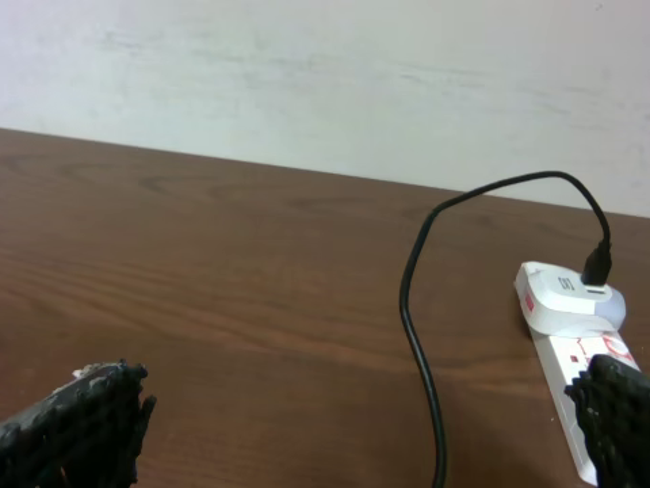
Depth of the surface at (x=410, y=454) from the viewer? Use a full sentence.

In this image, the depth of the surface at (x=410, y=454) is roughly 0.26 m.

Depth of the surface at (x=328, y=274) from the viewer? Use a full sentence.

In this image, the depth of the surface at (x=328, y=274) is roughly 0.41 m.

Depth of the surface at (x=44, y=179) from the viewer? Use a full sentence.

In this image, the depth of the surface at (x=44, y=179) is roughly 0.56 m.

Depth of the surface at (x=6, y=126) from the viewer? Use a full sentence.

In this image, the depth of the surface at (x=6, y=126) is roughly 0.68 m.

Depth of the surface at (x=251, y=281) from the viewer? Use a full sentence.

In this image, the depth of the surface at (x=251, y=281) is roughly 0.40 m.

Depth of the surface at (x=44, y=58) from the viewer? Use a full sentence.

In this image, the depth of the surface at (x=44, y=58) is roughly 0.62 m.

